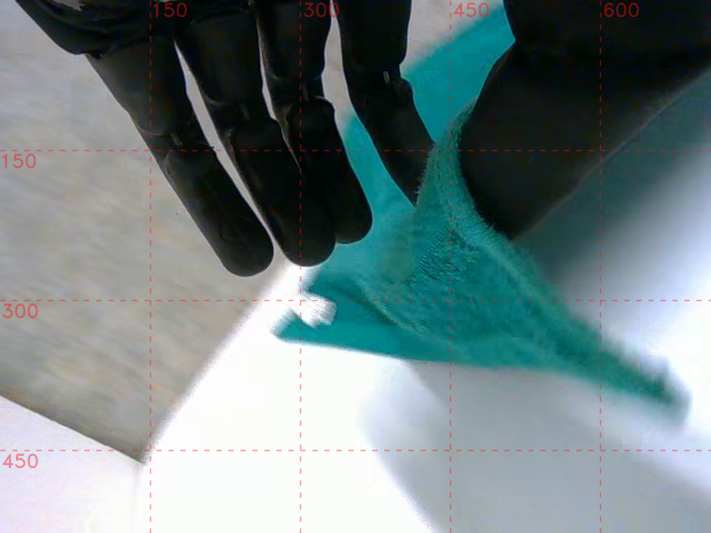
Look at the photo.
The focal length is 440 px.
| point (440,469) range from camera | 199 mm |
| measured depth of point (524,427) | 181 mm |
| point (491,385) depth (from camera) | 207 mm |
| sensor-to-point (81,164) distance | 496 mm |
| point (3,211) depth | 476 mm |
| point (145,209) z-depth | 529 mm |
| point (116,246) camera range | 523 mm |
